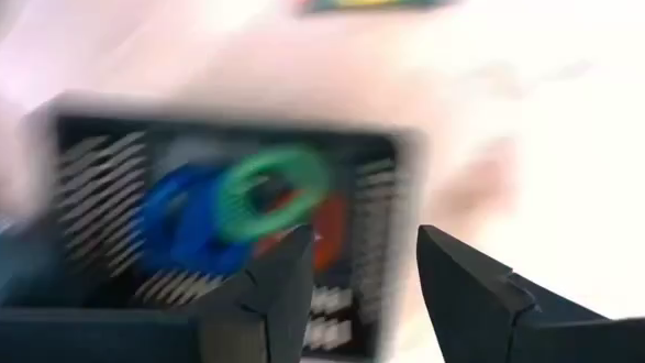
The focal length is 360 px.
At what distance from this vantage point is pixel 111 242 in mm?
207

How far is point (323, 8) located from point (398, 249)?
0.469 feet

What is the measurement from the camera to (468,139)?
0.200 m

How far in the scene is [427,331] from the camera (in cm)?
22.8

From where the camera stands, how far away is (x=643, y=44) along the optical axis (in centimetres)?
18.6

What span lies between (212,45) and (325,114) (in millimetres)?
71

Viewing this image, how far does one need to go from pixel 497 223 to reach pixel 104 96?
238mm

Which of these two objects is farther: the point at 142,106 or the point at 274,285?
the point at 142,106

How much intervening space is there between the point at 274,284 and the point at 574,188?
0.209m

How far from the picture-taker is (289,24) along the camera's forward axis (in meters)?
0.189

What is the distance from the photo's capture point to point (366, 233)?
0.671ft

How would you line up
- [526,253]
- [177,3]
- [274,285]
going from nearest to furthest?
[274,285] < [177,3] < [526,253]

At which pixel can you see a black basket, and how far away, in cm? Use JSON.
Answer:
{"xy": [99, 199], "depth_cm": 19.4}

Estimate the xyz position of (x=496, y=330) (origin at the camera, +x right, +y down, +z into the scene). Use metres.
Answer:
(0.031, 0.027, 0.063)

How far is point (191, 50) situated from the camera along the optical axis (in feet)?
0.632

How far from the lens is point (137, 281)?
0.217 metres

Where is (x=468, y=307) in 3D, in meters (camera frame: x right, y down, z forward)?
(0.030, 0.026, 0.073)
